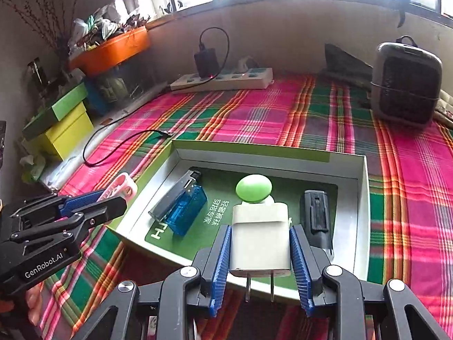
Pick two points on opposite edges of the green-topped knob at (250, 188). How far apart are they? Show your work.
Physical size ≈ 3.4 cm
Endpoints: (236, 188), (271, 188)
Size in pixels = 271 − 236 = 35 px
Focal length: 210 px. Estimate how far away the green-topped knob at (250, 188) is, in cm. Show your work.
Distance from the camera = focal length × physical size ÷ size in pixels = 210 × 3.4 ÷ 35 = 20.4 cm
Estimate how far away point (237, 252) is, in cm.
10.7
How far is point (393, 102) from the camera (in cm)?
27.0
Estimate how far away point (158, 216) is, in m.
0.213
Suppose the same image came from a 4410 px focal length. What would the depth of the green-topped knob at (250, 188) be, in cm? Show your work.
Distance from the camera = focal length × physical size ÷ size in pixels = 4410 × 3.4 ÷ 35 = 428.4 cm
